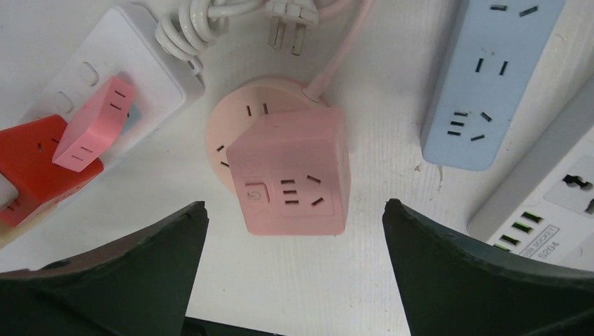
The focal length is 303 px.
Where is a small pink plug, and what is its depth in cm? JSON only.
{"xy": [91, 126], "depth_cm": 18.3}
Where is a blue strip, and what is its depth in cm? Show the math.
Pixel: (484, 78)
Edges: (444, 57), (524, 93)
Size in pixels = √((524 - 444)² + (93 - 57)²) = 88 px
True size ≈ 4.8 cm
Distance from the camera = focal length · true size / size in pixels = 303 · 4.8 / 88 = 16.5 cm
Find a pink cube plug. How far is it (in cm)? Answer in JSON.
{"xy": [291, 176], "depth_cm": 15.8}
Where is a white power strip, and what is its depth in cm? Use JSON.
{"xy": [113, 70], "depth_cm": 21.9}
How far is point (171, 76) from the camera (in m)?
0.212
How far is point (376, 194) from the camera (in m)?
0.249
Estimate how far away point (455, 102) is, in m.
0.180
